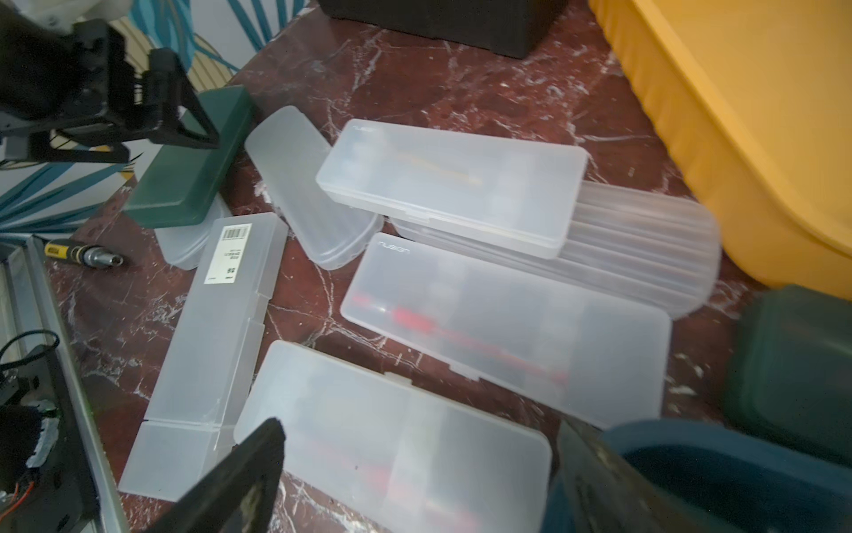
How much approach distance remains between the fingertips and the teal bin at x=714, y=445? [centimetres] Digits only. 0.6
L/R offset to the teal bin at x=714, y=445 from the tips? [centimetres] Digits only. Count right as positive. 10.4
